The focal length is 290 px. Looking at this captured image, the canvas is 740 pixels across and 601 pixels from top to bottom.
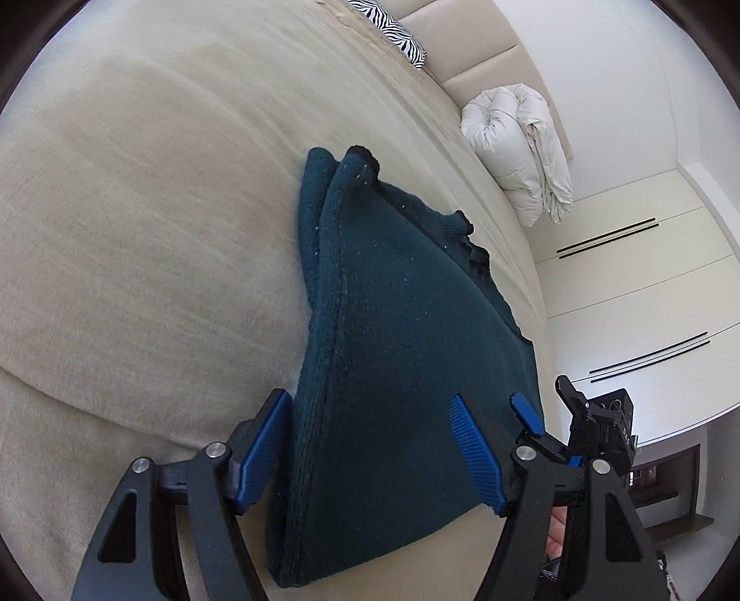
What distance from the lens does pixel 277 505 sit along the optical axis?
8.9cm

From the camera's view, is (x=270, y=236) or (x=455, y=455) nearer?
(x=270, y=236)

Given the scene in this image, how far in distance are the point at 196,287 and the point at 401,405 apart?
0.382ft

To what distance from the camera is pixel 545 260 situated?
1905 mm

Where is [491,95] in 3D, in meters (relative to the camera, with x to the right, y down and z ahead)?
(0.650, -1.194, 1.055)

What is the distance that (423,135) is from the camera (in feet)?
1.37

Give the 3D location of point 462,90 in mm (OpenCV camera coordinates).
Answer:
(529, -1306, 1166)

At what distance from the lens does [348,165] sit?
171 mm

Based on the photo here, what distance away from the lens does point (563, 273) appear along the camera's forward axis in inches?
69.36

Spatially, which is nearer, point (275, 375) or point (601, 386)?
point (275, 375)

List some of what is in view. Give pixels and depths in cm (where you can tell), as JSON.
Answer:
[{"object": "rolled white duvet", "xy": [517, 153], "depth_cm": 94.2}, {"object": "dark teal knit sweater", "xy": [407, 323], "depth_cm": 17.2}, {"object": "beige bed", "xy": [138, 230], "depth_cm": 6.8}, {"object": "zebra pillow", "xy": [397, 33]}]

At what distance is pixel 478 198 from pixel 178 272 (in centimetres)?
68.0

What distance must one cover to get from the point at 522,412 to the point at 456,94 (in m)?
1.70

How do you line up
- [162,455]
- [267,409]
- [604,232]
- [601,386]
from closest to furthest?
1. [162,455]
2. [267,409]
3. [601,386]
4. [604,232]

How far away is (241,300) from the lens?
3.92 inches

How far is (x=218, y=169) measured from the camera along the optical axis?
9.9 cm

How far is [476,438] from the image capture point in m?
0.08

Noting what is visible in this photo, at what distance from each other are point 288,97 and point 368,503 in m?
0.26
